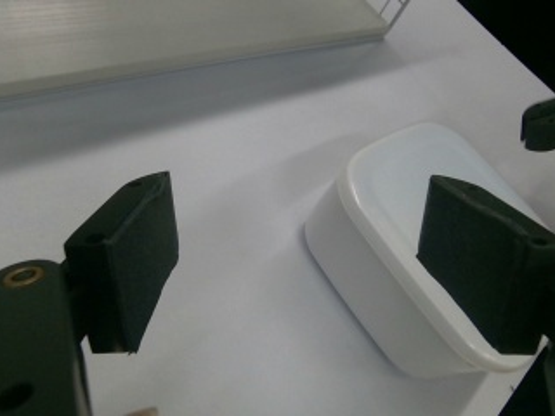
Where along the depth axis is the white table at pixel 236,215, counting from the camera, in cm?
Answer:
Approx. 22.2 cm.
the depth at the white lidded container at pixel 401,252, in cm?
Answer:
Approx. 16.9 cm.
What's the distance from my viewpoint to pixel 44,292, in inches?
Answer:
Approx. 2.6 in.
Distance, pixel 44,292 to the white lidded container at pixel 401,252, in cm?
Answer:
Approx. 14.1 cm.
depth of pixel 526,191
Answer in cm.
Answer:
Approx. 35.0 cm.
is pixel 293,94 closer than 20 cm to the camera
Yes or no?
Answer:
No.
